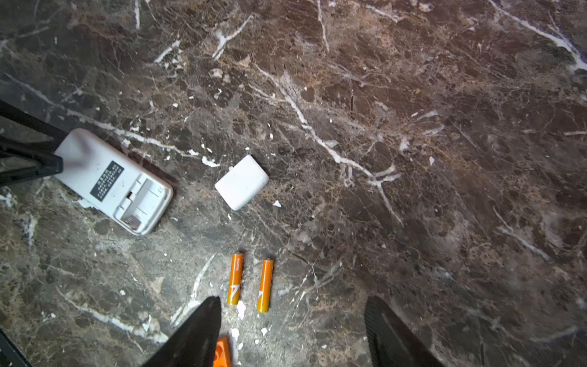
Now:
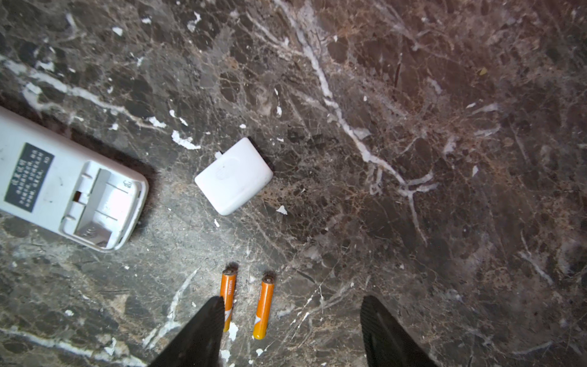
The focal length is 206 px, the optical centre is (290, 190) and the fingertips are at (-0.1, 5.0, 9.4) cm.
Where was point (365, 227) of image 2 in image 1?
[345, 213]
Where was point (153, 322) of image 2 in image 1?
[179, 301]
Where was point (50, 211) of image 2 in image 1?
[112, 202]
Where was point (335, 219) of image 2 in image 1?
[319, 208]
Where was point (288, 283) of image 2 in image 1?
[285, 264]
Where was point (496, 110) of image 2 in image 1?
[436, 115]
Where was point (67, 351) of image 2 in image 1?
[116, 326]
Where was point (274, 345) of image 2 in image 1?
[277, 324]
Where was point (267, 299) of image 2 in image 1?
[268, 273]
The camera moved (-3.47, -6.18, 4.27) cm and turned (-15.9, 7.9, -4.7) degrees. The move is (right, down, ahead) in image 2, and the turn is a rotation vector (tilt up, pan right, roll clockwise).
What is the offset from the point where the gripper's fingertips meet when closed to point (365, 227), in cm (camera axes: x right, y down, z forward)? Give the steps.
In image 1: (345, 213)
Lens distortion: small
Corrected for the turn = (345, 213) rotated by (15.9, -7.9, 4.7) degrees = (316, 159)
Shift in y = 159 - 227 = -68 px
Pixels from centre = 159 - 190 = -31 px
Depth = (focal length * move down - pixels from centre * move ahead) / shift = (206 * (-6.18) - (-31) * 4.27) / (-68) = (-1273.08 - (-132.37)) / (-68) = -1140.71 / (-68) = 16.8 cm
Right of the camera: about 6.1 cm
Down from the camera: about 2.8 cm
Offset = (right, down, depth) - fingertips = (6.1, 2.8, 16.8) - (-0.1, 5.0, 9.4) = (6.2, -2.2, 7.4) cm
Between the fingers? no
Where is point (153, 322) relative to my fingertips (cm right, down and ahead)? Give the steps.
In image 1: (179, 301)
Lens distortion: small
Corrected for the turn = (179, 301) rotated by (15.9, -7.9, 4.7) degrees = (146, 231)
Shift in y = 231 - 322 = -91 px
Pixels from centre = 231 - 190 = 41 px
Depth = (focal length * move down - pixels from centre * move ahead) / shift = (206 * (-6.18) - 41 * 4.27) / (-91) = (-1273.08 - 175.07) / (-91) = -1448.15 / (-91) = 15.9 cm
Right of the camera: about -10.7 cm
Down from the camera: about 9.6 cm
Offset = (right, down, depth) - fingertips = (-10.7, 9.6, 15.9) - (-0.1, 5.0, 9.4) = (-10.6, 4.6, 6.5) cm
Between the fingers? no
